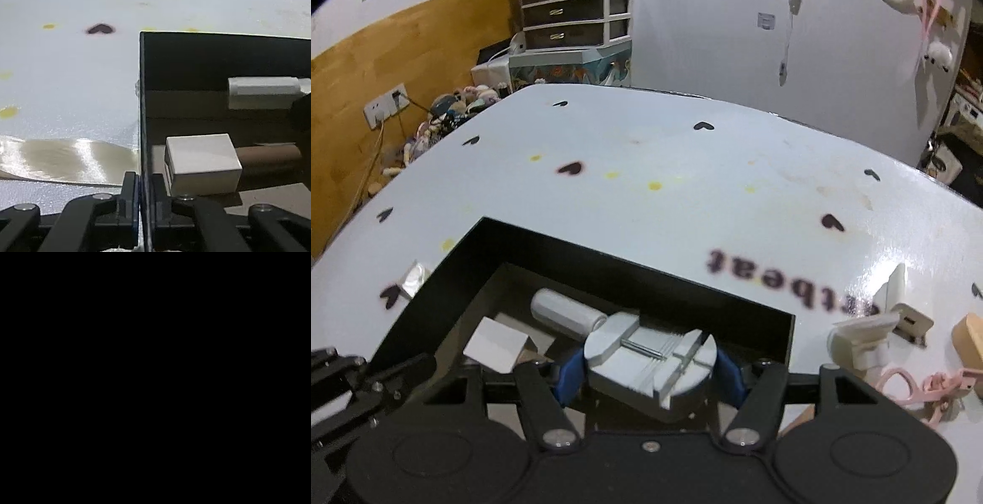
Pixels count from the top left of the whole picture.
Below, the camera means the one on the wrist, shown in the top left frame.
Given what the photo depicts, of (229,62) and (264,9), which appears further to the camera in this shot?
(264,9)

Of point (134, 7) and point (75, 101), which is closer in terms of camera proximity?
point (75, 101)

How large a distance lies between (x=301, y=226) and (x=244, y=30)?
0.35 metres

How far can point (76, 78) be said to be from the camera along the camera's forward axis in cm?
29.9

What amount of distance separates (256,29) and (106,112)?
23.3 centimetres

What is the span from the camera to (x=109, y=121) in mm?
256

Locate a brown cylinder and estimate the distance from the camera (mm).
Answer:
[271,154], 210 mm

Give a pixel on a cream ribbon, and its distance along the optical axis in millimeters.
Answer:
[50, 159], 220 millimeters

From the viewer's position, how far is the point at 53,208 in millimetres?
192

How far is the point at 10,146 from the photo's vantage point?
0.22 meters

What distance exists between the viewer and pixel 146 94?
0.813ft

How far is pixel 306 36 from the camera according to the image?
1.304ft

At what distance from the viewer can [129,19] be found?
0.40 metres

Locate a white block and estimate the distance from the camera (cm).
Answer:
(204, 161), 19.9 cm

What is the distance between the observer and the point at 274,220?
8.3 centimetres

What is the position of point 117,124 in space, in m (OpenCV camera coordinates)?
(-0.028, -0.001, 0.254)

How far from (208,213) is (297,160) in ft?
0.47

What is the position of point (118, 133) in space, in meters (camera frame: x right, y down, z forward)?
(-0.025, 0.005, 0.246)

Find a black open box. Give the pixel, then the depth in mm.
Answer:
[290, 57], 232 mm

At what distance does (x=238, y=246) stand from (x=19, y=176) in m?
0.17

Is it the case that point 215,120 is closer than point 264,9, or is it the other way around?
point 215,120
